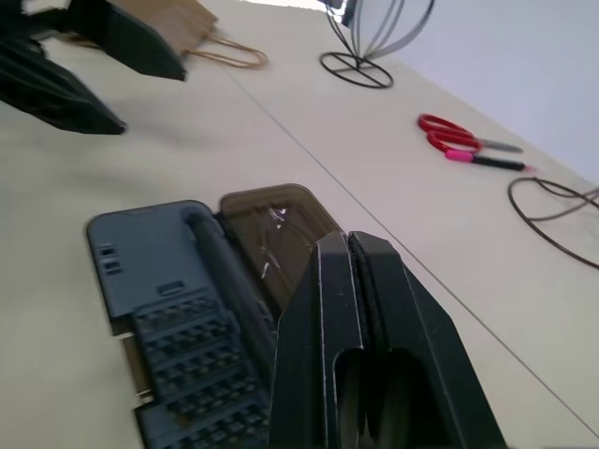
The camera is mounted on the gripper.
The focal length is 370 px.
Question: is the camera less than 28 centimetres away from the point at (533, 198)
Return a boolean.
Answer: False

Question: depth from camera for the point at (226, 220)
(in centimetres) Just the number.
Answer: 27

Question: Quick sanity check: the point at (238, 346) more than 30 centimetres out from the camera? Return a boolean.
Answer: False

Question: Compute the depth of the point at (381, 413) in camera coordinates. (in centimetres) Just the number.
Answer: 6

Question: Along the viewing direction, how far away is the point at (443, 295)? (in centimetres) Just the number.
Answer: 28

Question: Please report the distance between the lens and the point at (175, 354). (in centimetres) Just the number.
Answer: 18

